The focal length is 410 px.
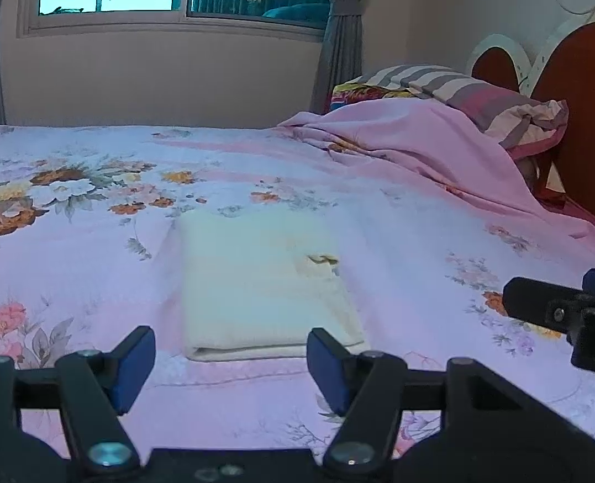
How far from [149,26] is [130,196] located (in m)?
1.485

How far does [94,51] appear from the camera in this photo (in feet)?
5.540

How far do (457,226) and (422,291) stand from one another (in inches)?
12.02

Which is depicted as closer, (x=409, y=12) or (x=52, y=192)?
(x=52, y=192)

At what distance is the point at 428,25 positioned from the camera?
1834 mm

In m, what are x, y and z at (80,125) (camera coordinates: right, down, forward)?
(-1.081, -0.600, 1.811)

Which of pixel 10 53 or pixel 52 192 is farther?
pixel 10 53

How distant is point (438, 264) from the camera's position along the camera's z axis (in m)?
0.607

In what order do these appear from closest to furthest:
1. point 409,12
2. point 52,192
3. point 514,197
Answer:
point 52,192, point 514,197, point 409,12

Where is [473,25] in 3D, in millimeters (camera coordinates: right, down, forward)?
(800, -919, 1489)

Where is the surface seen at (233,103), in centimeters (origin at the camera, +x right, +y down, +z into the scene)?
(-30.8, -70.0, 198.4)

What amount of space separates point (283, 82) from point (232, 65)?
0.891 ft

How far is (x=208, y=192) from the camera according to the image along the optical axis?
0.744m

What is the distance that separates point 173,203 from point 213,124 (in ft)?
4.717

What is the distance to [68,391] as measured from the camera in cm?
7.3

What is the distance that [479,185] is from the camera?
36.32 inches

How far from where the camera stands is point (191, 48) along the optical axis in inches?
71.63

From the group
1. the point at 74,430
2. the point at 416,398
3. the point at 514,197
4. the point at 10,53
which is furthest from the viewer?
the point at 10,53

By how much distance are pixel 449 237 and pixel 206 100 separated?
1.589 metres

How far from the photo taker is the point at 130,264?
18.79 inches

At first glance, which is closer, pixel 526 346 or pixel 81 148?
pixel 526 346

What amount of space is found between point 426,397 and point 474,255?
0.628m

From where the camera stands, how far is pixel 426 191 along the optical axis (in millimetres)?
902
